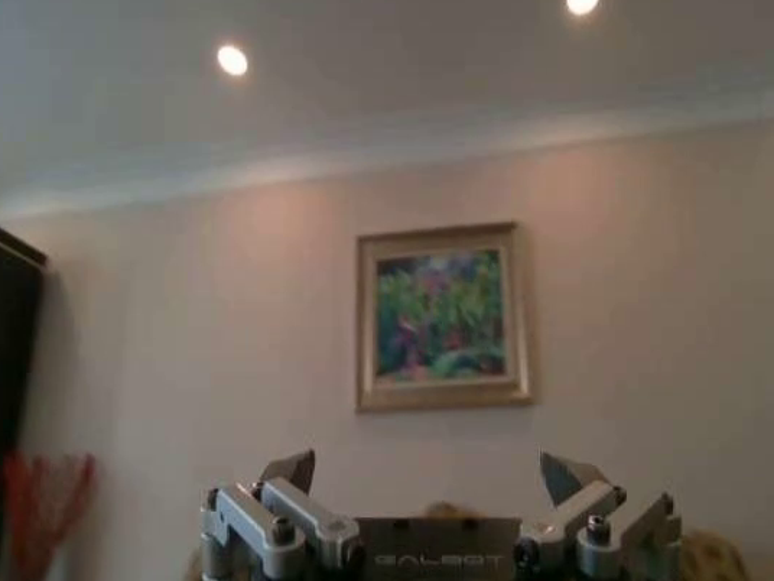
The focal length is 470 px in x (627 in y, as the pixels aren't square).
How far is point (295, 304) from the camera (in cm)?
236.7
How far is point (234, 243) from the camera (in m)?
2.51
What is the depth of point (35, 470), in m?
2.17
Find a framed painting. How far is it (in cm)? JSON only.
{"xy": [442, 317], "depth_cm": 222.0}
